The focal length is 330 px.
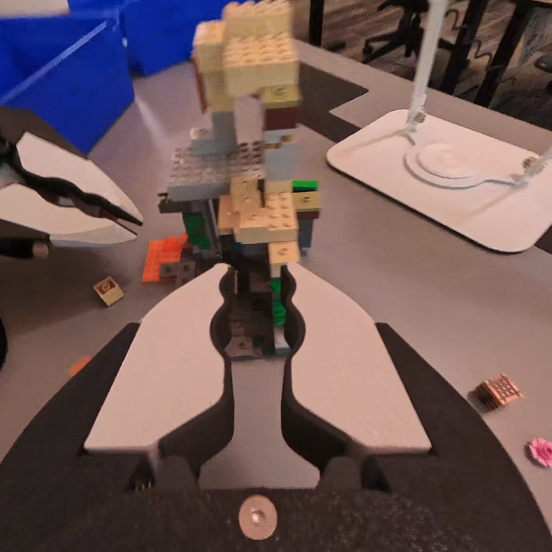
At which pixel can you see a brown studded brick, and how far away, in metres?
(498, 391), 0.206 metres

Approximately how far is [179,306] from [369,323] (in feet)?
0.188

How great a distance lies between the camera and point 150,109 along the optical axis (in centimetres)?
48.5

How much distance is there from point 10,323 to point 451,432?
324 millimetres

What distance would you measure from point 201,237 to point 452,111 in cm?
38.9

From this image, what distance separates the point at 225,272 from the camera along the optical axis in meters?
0.117

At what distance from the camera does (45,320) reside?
26.1cm

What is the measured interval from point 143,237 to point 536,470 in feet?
1.134

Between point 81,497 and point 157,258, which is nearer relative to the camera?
point 81,497

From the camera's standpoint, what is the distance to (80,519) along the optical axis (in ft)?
0.150

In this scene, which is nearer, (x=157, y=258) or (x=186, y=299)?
(x=186, y=299)

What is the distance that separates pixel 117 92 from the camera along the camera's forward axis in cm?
45.8

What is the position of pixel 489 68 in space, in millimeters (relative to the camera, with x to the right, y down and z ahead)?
(987, -962, 1630)

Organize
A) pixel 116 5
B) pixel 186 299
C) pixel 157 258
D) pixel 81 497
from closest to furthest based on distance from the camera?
pixel 81 497 → pixel 186 299 → pixel 157 258 → pixel 116 5

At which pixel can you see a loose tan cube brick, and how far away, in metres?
(108, 290), 0.264 metres

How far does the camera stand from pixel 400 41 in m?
2.035

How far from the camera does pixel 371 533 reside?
47 millimetres

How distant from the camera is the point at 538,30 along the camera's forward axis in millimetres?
1813

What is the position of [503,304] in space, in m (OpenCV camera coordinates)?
(0.175, 0.024, 0.264)
